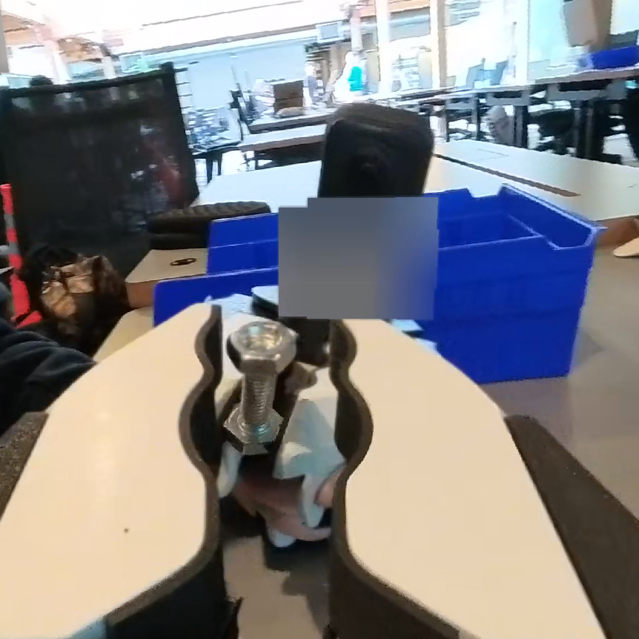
Along the camera's viewing axis, point column 160, row 500 is 3.0 inches out.
Point column 419, row 176 lies at roughly 9.9 inches from the camera.
The distance from the camera to point column 627, row 170 is 38.6 inches.
The distance between the camera and point column 243, row 561 comes out to 10.8 inches.
